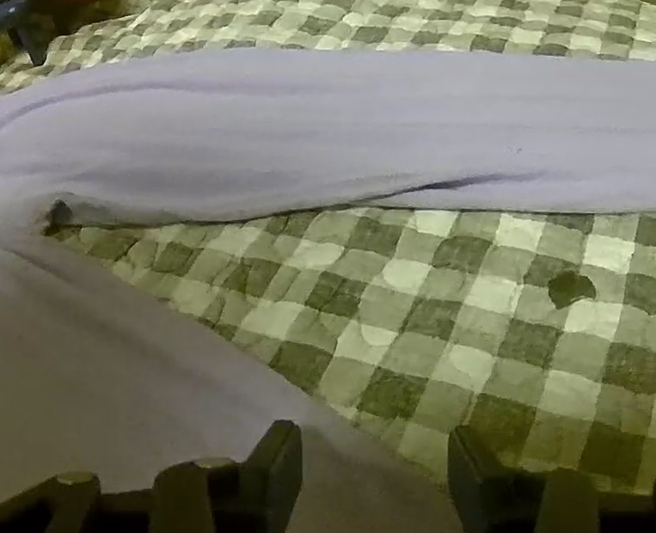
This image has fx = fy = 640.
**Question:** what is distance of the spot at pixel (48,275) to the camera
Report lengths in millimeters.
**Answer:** 246 millimeters

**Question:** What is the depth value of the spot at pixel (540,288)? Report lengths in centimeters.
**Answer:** 20.7 centimeters

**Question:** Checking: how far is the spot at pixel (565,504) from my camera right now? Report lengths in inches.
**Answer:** 3.2 inches

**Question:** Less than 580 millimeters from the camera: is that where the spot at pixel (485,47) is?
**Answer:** yes

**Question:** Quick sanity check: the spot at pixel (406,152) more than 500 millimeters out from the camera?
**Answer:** no

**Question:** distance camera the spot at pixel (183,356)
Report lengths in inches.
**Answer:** 8.2 inches

